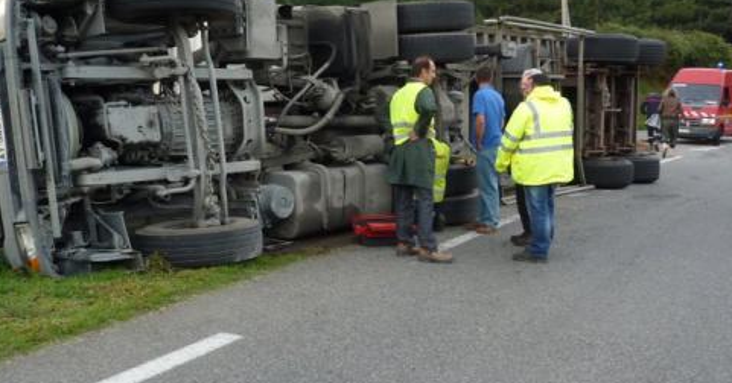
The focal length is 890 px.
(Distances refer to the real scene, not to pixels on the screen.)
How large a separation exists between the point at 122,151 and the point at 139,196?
0.48 meters

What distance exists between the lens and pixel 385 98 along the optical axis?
9.09 metres

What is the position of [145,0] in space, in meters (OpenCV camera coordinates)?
(-1.62, -1.40, 6.49)

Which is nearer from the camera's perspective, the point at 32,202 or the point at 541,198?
the point at 32,202

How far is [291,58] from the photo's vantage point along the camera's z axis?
28.3 ft

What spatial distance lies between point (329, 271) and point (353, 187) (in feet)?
5.88

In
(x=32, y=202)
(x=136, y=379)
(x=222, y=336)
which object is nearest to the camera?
(x=136, y=379)

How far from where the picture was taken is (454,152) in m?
9.83

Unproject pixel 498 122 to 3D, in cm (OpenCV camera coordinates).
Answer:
(138, -72, 930)

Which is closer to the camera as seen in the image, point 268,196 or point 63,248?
point 63,248

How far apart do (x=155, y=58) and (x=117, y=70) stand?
0.30m

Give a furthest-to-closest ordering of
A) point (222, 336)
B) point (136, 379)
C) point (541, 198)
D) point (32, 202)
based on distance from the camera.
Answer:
point (541, 198) > point (32, 202) > point (222, 336) > point (136, 379)

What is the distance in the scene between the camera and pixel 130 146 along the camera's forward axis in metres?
6.86

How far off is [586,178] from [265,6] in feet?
23.3

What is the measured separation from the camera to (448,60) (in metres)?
9.30

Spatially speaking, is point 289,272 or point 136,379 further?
point 289,272

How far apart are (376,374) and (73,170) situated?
10.3 ft

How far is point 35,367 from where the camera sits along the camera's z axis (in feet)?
14.6

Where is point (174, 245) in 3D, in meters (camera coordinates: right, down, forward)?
(-1.46, 0.41, 6.73)

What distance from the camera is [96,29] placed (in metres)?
6.65

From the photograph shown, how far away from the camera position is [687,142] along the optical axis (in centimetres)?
2733

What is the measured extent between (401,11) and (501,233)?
8.32 ft

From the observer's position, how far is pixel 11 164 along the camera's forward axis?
6.24 meters
